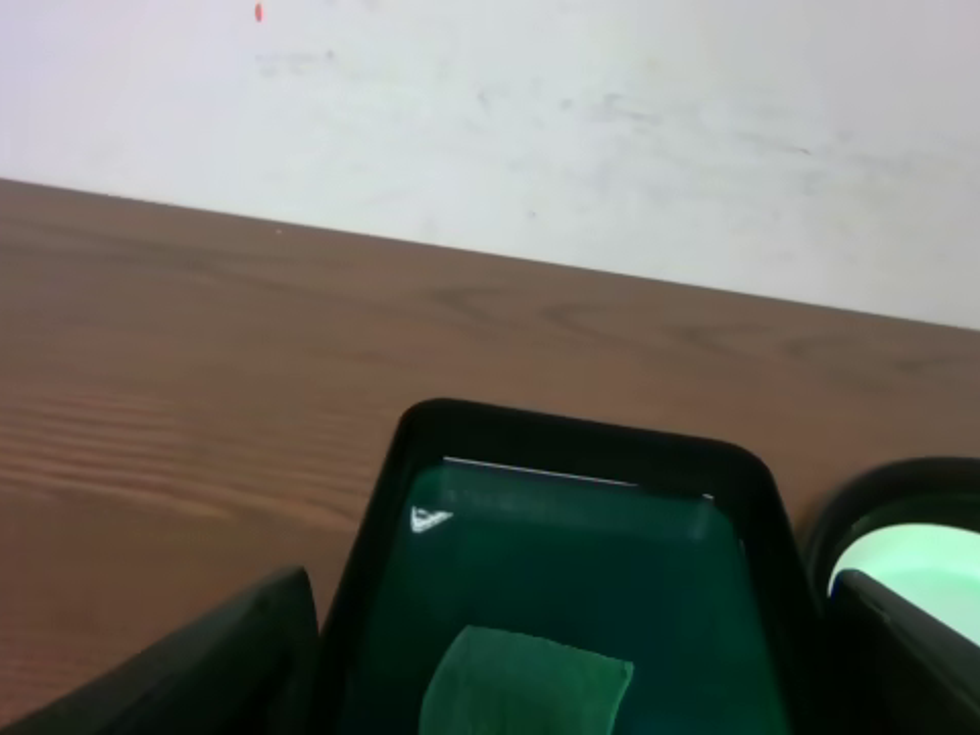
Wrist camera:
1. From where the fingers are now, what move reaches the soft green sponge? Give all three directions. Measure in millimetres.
The fingertips need to go 18 mm to the left, 123 mm down and 84 mm forward.
